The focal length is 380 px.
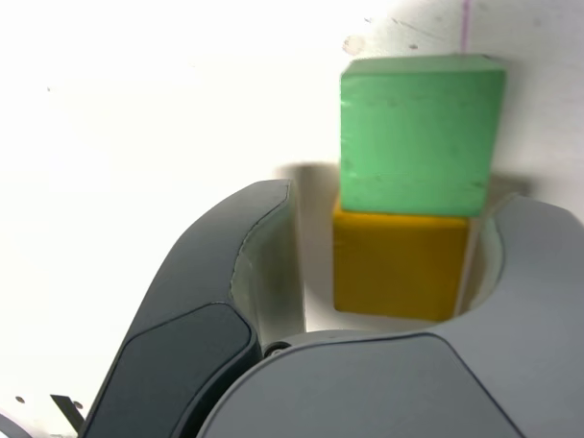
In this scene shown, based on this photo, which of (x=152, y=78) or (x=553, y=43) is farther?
(x=152, y=78)

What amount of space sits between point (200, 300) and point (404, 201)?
6.7cm

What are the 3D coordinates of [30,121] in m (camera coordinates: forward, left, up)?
(0.178, 0.125, 0.047)

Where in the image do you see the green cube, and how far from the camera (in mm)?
(414, 140), 104 mm

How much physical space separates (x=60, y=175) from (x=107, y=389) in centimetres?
16.2

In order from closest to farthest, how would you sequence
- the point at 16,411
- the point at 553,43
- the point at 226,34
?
the point at 553,43
the point at 226,34
the point at 16,411

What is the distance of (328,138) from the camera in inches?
5.77

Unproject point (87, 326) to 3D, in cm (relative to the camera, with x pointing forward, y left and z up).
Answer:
(24.4, 13.4, -7.0)

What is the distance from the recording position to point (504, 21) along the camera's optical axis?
0.115 meters

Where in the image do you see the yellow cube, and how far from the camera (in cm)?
(399, 266), 11.8 cm

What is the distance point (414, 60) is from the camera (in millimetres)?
118

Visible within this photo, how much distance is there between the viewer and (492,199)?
0.462 ft

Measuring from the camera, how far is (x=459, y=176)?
10.5 cm

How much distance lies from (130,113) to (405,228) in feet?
0.413

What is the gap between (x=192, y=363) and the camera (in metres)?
0.064

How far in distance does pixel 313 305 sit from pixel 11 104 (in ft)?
0.572

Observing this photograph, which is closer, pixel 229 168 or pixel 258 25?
pixel 258 25

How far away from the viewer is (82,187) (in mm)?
189

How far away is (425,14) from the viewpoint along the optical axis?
119 millimetres
